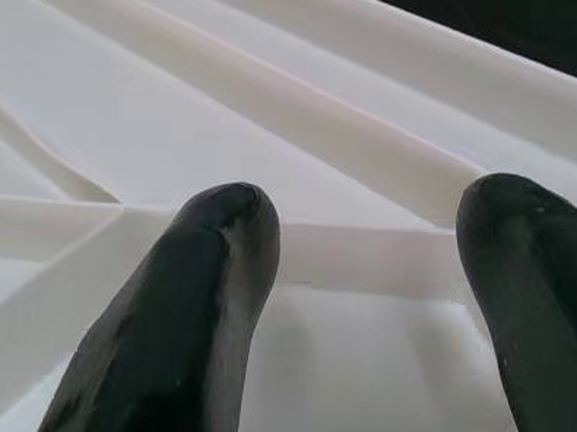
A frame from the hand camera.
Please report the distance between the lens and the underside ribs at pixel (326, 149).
That's 18.7cm.

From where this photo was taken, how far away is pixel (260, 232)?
The camera is 9.1cm from pixel (260, 232).

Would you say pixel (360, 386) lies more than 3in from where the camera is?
Yes

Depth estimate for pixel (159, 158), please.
Looks like 19.3cm.

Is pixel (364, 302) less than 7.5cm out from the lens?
No

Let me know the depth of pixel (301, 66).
Estimated at 20.2cm.

